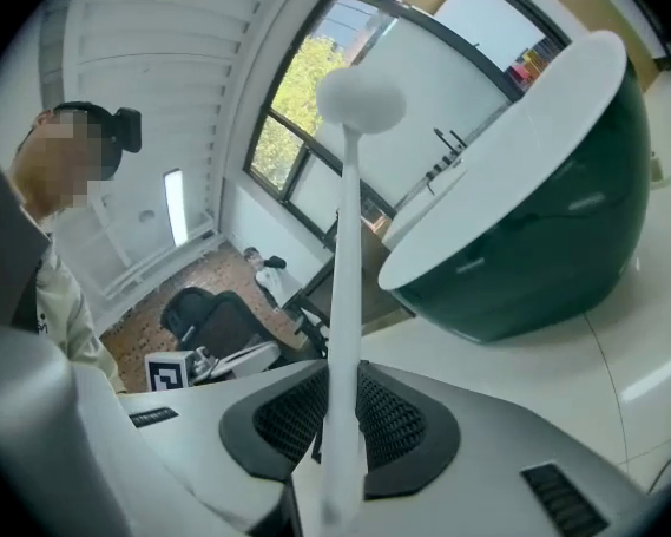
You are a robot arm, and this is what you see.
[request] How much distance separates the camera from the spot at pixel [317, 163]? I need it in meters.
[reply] 2.54 meters.
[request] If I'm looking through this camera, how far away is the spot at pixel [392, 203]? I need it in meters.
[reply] 2.38 meters.
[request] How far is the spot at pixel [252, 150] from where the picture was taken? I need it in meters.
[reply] 2.88 meters.
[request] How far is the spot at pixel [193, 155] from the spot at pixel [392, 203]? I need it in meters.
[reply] 3.47 meters.
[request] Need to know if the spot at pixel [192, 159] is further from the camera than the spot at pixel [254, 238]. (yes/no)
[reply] No.
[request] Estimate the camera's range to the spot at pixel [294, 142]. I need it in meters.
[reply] 2.49 meters.
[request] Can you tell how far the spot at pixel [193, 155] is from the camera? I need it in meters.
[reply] 2.33 meters.
